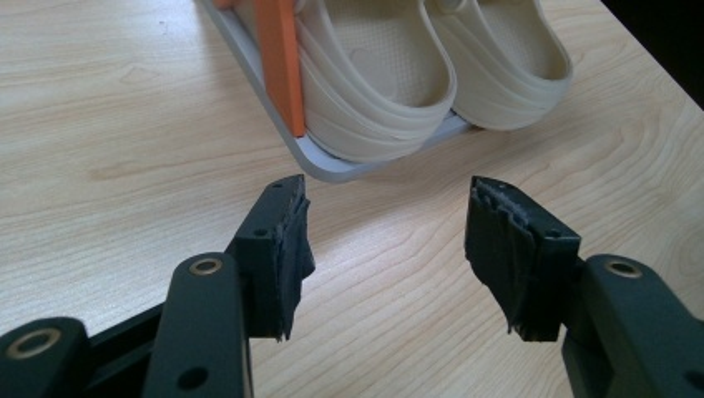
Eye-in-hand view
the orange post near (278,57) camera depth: 0.19 m
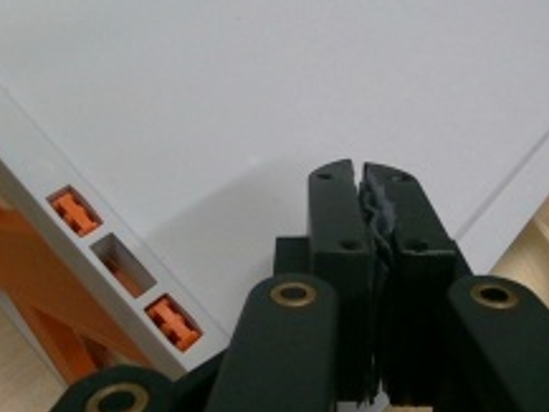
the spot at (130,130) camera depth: 0.11 m
